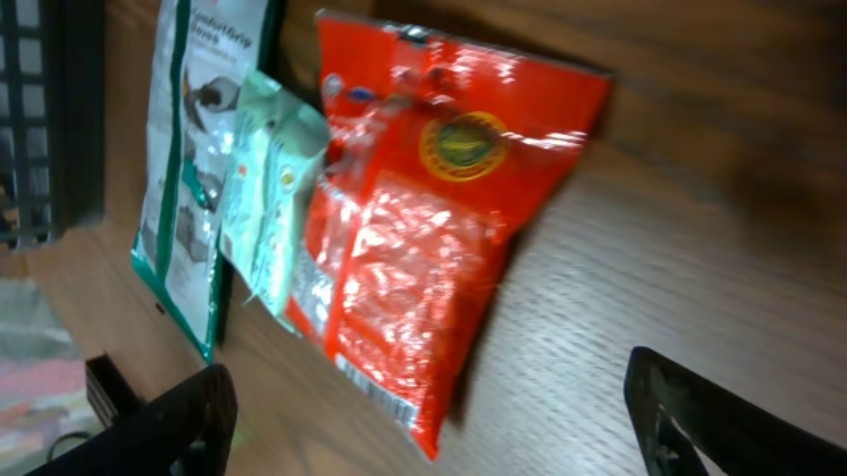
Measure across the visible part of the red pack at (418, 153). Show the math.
Real size ~ 13.8 cm
Opposite edges: (328, 354), (468, 43)
Apparent size = sqrt((468 - 328)**2 + (354 - 43)**2) = 341 px
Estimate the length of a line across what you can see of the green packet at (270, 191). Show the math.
Real size ~ 11.3 cm
Opposite edges: (253, 293), (288, 92)
Apparent size = sqrt((288 - 253)**2 + (293 - 92)**2) = 204 px
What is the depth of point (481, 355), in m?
0.181
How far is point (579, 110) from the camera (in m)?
0.131
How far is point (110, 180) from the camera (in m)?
0.419
